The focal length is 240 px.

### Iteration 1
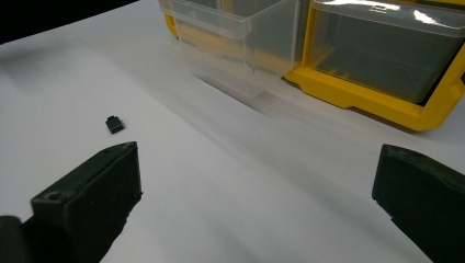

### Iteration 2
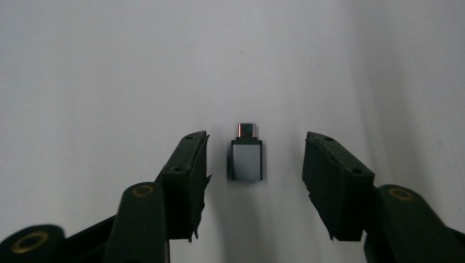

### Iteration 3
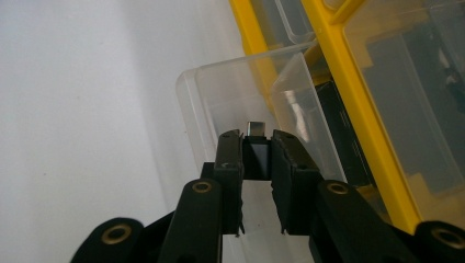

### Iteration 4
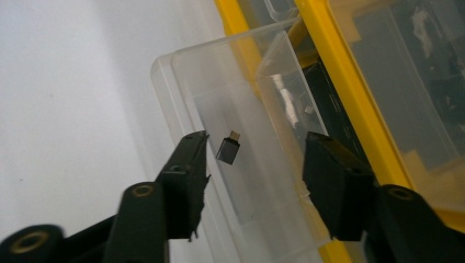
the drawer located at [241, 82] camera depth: 236 millimetres
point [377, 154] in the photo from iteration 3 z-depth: 124 millimetres
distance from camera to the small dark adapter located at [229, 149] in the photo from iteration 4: 192 millimetres
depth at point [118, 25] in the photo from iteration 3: 242 millimetres
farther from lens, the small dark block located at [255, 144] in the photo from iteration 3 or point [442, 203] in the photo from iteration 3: point [442, 203] in the photo from iteration 3
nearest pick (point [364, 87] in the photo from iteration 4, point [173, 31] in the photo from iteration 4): point [364, 87] in the photo from iteration 4
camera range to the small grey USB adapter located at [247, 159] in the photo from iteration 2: 110 millimetres
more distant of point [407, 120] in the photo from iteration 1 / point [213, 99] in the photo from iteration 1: point [213, 99] in the photo from iteration 1
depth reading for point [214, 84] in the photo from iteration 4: 229 millimetres
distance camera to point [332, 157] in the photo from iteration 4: 80 millimetres
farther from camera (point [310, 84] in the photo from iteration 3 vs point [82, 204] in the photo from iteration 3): point [82, 204] in the photo from iteration 3
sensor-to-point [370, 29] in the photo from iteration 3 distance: 128 millimetres
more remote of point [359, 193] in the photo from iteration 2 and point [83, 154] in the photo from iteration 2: point [83, 154] in the photo from iteration 2
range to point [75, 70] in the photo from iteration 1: 370 millimetres
